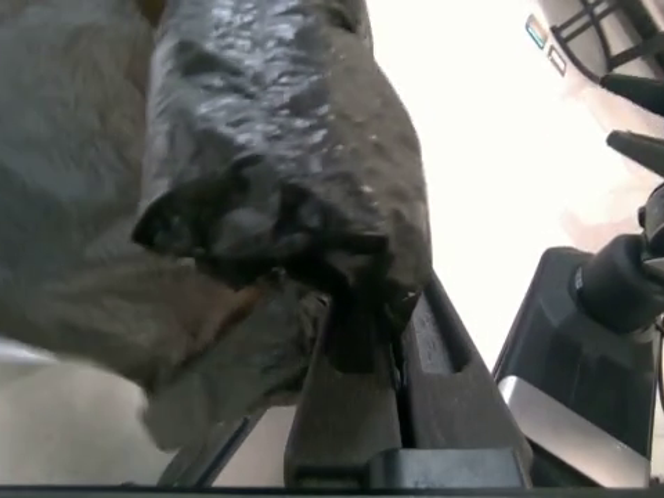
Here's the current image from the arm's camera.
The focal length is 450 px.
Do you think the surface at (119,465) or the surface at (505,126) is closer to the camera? the surface at (119,465)
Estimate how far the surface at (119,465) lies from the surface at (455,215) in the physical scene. 83.6 cm
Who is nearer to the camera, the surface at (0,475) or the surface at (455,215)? the surface at (0,475)
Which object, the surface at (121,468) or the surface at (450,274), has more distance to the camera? the surface at (450,274)
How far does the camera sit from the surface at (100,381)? 59.4 cm
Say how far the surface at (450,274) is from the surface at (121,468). 72.8 cm
